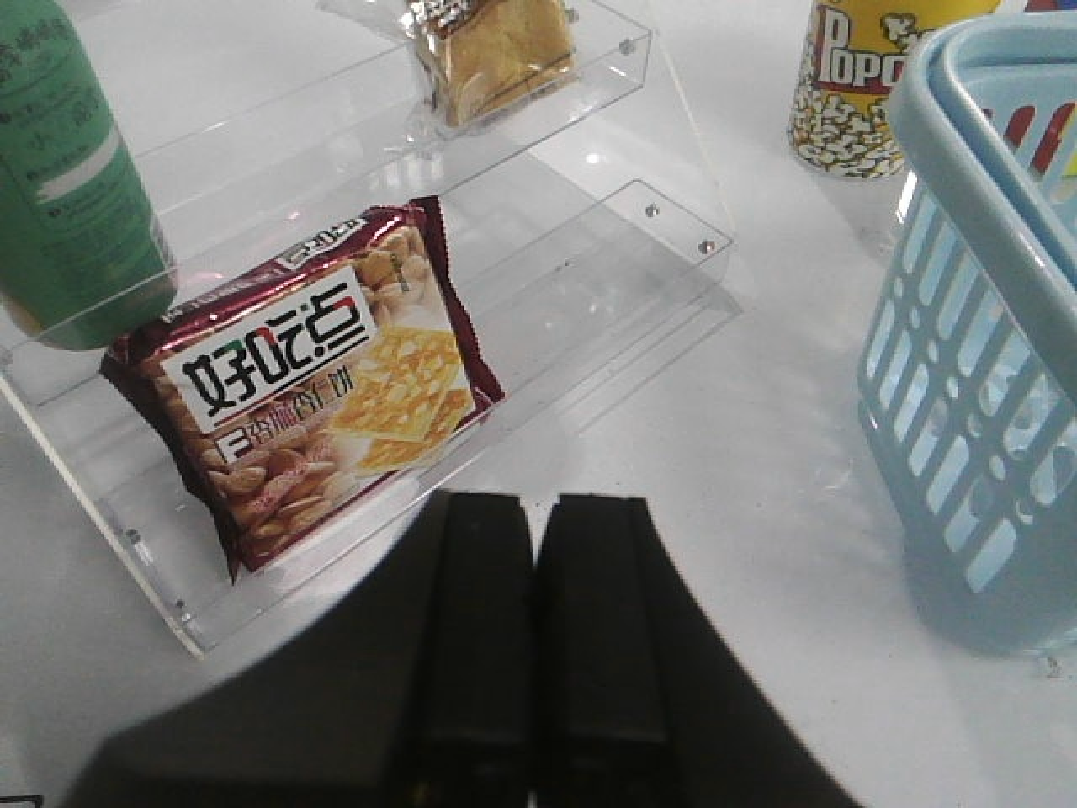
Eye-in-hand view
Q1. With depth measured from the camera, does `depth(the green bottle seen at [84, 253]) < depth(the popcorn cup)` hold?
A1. yes

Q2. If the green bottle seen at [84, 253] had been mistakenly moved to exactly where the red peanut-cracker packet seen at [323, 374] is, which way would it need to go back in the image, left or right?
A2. left

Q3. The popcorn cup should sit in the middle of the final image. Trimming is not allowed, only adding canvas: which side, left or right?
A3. right

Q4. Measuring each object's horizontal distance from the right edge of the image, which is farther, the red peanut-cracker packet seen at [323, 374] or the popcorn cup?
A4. the red peanut-cracker packet

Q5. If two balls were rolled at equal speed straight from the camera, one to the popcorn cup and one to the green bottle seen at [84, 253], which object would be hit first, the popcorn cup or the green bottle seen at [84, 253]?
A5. the green bottle

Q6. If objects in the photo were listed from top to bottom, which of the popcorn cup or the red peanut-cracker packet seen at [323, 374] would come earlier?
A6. the popcorn cup

